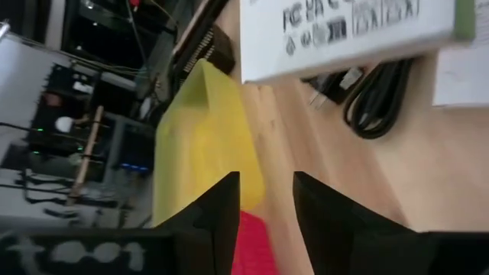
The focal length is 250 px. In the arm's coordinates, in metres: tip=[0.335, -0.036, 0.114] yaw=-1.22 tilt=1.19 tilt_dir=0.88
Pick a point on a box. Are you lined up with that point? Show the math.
Box: at (308, 37)
Spot straight below the gripper: (396, 225)
Gap right in the image ≈ 0.046 m, after correcting for the viewing angle (in raw pixels, the point is left of the landing spot)
Gap up in the image ≈ 0.034 m
Image right, in the arm's axes = (cos(yaw), sin(yaw)) = (cos(-1.22), sin(-1.22)) = (0.344, -0.939)
Image up, in the arm's axes = (-sin(yaw), cos(yaw)) = (0.939, 0.344)
Move = gap right · image right + gap up · image up = 0.046 · (0.344, -0.939) + 0.034 · (0.939, 0.344) = (0.048, -0.031) m
Goal = tip + move = (0.335, -0.036) + (0.048, -0.031) = (0.383, -0.067) m
Distance to move = √(0.048² + (-0.031)²) = 0.057 m
Lined up (within 0.02 m)? 0.057 ≥ 0.02, so no
